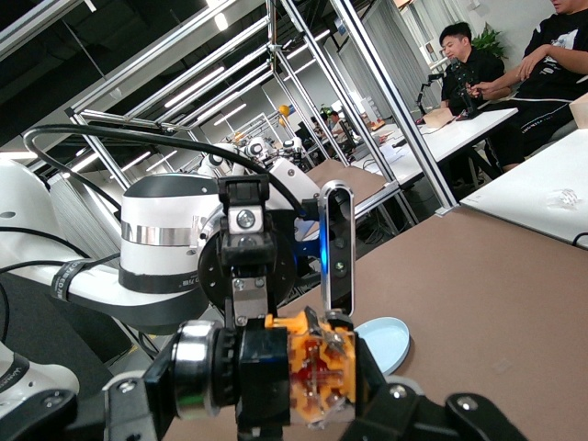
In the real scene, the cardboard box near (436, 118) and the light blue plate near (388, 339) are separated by 203.8 centimetres, point to point.
